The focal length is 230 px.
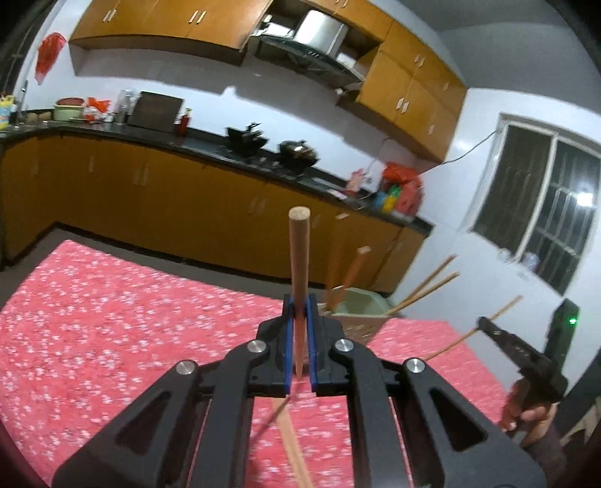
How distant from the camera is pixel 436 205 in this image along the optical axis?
1.889m

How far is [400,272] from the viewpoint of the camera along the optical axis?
202.5 cm

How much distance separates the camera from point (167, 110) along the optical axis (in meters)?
1.336

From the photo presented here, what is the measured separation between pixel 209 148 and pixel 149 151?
403mm

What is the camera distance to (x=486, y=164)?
4.640ft

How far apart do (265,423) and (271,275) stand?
1449mm

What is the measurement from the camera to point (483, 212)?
5.007 ft

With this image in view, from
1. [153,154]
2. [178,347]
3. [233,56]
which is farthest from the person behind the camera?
[233,56]

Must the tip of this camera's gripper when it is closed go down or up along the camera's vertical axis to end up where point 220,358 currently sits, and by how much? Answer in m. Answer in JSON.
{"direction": "down", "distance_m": 0.135}

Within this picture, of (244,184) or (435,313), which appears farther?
(435,313)

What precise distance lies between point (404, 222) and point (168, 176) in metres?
1.777

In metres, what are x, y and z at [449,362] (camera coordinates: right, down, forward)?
(0.428, 0.336, 0.496)

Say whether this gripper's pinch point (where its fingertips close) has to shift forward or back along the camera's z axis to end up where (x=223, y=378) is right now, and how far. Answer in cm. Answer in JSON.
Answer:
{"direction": "back", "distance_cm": 7.1}

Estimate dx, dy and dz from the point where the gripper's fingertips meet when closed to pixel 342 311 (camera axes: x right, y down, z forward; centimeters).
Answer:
(6.9, 7.2, 22.5)

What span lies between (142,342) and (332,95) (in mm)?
2075

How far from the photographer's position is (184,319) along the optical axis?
33.5 cm

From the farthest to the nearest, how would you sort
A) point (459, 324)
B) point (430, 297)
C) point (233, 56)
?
point (430, 297) > point (459, 324) > point (233, 56)

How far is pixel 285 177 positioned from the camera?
1365 mm

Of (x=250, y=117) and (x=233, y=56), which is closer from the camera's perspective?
(x=233, y=56)

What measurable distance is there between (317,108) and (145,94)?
1438 mm

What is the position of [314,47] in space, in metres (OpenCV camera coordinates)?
(0.094, -1.274, 1.085)

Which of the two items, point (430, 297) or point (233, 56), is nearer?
point (233, 56)

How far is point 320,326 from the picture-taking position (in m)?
0.092

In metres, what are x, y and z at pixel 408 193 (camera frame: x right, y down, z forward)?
(0.979, -0.460, 1.883)

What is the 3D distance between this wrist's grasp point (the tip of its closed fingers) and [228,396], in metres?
0.080

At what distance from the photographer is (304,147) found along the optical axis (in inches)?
59.56

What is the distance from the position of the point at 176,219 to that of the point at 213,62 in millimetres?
1281
